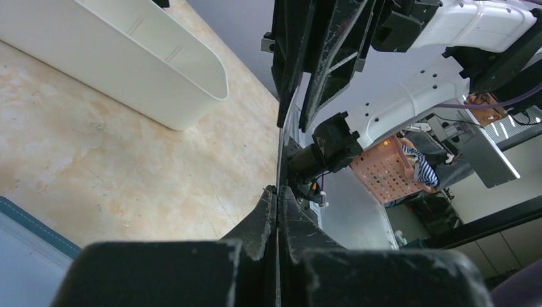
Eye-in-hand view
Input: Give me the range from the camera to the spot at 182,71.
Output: 40.2 centimetres.
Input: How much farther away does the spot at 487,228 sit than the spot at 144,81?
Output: 211.6 centimetres.
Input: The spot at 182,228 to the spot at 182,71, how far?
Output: 22.3 centimetres.
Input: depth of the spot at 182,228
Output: 30.2 centimetres.
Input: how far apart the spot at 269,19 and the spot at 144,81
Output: 49.0 centimetres.
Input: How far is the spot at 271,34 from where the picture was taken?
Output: 21.4 centimetres.
